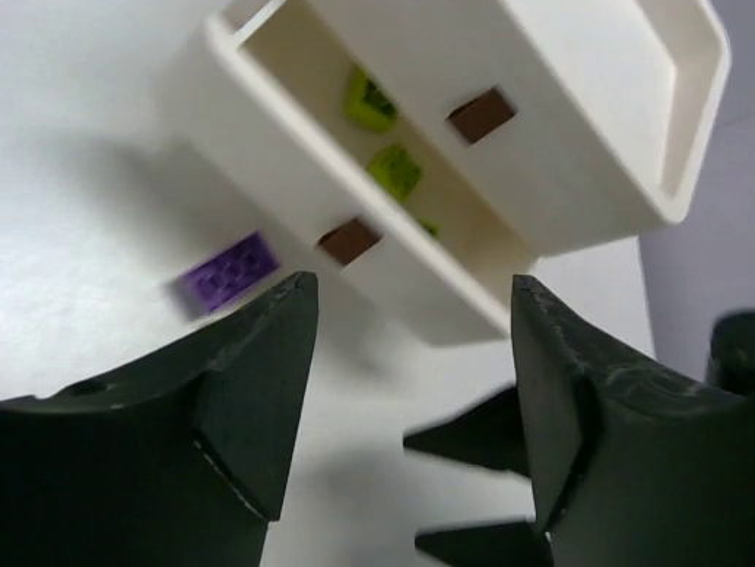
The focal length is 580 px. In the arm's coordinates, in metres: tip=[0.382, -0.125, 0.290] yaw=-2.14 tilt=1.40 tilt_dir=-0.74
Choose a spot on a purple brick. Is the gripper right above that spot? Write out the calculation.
Purple brick: pixel (215, 282)
Going straight down, the gripper lands at: (84, 395)
Offset right in the image ≈ 0.055 m
Offset up in the image ≈ 0.076 m
Image right, in the arm's axes = (cos(yaw), sin(yaw)) = (cos(-2.14), sin(-2.14)) = (-0.539, -0.842)
Image up, in the arm's axes = (-sin(yaw), cos(yaw)) = (0.842, -0.539)
Move = offset right × image right + offset up × image up = 0.055 × (-0.539, -0.842) + 0.076 × (0.842, -0.539) = (0.034, -0.087) m
New position = tip + move = (0.382, -0.125) + (0.034, -0.087) = (0.416, -0.212) m
Distance to move = √(0.034² + (-0.087)²) = 0.093 m
Lined up (within 0.02 m)? 0.093 ≥ 0.02, so no
